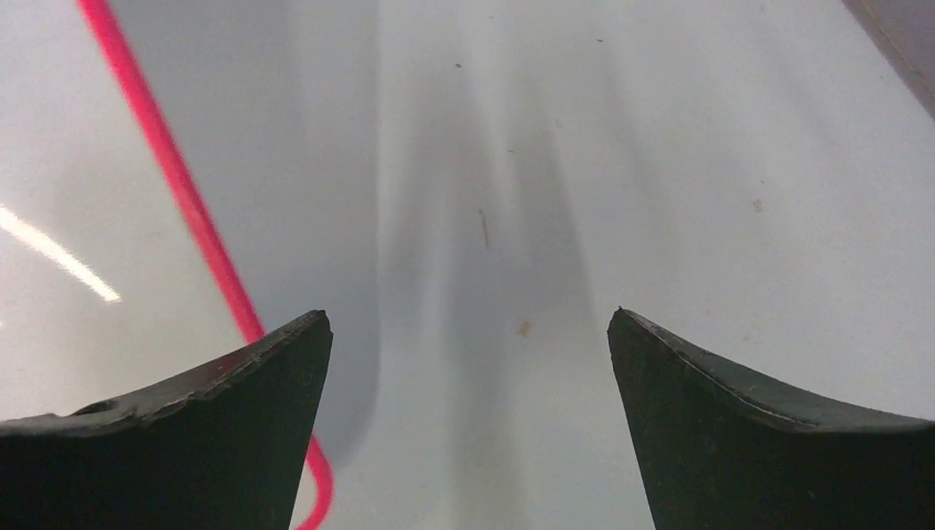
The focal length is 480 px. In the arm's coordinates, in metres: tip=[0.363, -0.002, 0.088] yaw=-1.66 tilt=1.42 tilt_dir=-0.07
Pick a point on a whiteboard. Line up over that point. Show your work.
Whiteboard: pixel (66, 133)
Spot straight below the gripper: (492, 386)
Offset right in the image ≈ -0.296 m
Offset up in the image ≈ 0.187 m
Image right, in the arm's axes = (cos(yaw), sin(yaw)) = (cos(-1.66), sin(-1.66)) = (-0.089, -0.996)
Image up, in the arm's axes = (-sin(yaw), cos(yaw)) = (0.996, -0.089)
Move = offset right · image right + offset up · image up = -0.296 · (-0.089, -0.996) + 0.187 · (0.996, -0.089) = (0.213, 0.278) m
Goal = tip + move = (0.363, -0.002) + (0.213, 0.278) = (0.576, 0.276) m
Distance to move = √(0.213² + 0.278²) = 0.350 m
Lined up before the move (within 0.02 m)? 0.350 ≥ 0.02, so no
